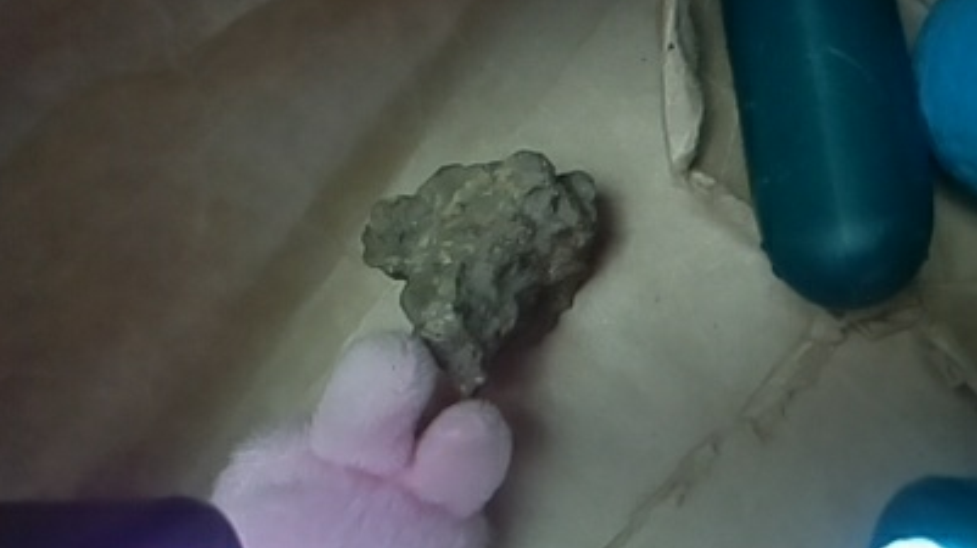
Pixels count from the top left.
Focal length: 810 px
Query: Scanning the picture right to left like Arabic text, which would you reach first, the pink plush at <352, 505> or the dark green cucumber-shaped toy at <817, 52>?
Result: the dark green cucumber-shaped toy
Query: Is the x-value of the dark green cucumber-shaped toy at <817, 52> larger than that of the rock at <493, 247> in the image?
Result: yes
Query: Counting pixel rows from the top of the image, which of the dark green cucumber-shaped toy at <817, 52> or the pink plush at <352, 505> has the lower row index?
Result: the dark green cucumber-shaped toy
